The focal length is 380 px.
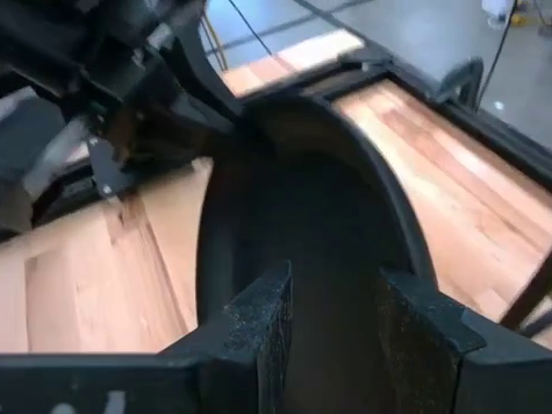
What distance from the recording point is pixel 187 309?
0.361 m

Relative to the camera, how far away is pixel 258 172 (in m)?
0.215

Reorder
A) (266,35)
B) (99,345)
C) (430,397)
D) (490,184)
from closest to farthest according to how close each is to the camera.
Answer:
1. (430,397)
2. (99,345)
3. (490,184)
4. (266,35)

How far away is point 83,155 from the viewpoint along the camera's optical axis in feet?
1.745

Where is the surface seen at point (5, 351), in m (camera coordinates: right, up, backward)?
(-0.251, -0.134, -0.363)

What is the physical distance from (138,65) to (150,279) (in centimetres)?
26.2

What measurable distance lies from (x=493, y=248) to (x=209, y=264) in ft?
0.905

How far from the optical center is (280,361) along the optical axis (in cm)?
8.5

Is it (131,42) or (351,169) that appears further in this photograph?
(131,42)

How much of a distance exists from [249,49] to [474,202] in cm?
248.1

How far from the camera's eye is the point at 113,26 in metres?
0.176

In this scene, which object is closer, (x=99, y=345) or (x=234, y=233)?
(x=234, y=233)

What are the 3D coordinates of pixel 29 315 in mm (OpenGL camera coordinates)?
(-242, -107, -385)

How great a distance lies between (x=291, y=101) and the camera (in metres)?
0.171

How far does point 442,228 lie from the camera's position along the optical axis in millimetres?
376

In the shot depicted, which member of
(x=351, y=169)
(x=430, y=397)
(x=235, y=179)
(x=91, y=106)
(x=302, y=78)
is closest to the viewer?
(x=430, y=397)

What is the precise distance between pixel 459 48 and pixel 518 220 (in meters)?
2.304

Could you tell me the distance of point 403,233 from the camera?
0.349 ft

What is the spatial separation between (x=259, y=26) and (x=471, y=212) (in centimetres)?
281.2

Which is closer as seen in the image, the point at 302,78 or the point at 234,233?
the point at 234,233

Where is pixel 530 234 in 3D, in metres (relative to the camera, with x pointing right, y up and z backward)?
(0.252, -0.027, -0.355)

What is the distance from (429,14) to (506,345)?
306.2 cm

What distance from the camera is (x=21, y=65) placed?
17.3 centimetres
